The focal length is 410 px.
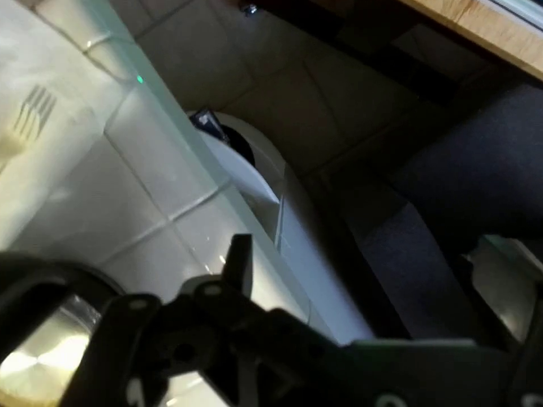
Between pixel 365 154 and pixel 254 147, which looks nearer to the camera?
pixel 254 147

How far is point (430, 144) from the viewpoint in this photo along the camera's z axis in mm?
846

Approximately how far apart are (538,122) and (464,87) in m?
0.336

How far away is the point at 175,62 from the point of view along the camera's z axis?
1.257 m

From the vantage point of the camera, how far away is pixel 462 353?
9.2 centimetres

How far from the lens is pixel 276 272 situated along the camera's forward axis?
1.298 feet

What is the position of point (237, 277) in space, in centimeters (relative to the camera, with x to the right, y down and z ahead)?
(-1.0, 2.2, 12.7)

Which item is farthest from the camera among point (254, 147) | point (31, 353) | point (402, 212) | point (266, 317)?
point (254, 147)

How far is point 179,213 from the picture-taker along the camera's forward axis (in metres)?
0.375

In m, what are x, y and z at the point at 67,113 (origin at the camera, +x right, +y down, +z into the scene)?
(-0.171, -0.075, 0.353)

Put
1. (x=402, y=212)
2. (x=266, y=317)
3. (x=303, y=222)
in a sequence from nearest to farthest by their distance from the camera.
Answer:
(x=266, y=317), (x=402, y=212), (x=303, y=222)

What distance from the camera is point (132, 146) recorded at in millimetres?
363

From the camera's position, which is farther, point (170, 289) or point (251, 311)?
point (170, 289)

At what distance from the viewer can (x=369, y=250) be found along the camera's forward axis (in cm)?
70.1

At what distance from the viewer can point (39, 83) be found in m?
0.346

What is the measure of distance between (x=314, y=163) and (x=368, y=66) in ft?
1.081

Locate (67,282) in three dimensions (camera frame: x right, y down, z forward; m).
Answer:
(-0.156, 0.060, 0.323)

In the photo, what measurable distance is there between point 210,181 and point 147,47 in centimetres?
103.7

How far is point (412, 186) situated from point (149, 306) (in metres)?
0.827

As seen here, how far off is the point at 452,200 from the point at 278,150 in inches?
23.22

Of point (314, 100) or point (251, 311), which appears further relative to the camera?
point (314, 100)

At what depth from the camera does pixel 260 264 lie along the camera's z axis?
385 millimetres

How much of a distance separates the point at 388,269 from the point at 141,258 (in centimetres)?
45.7
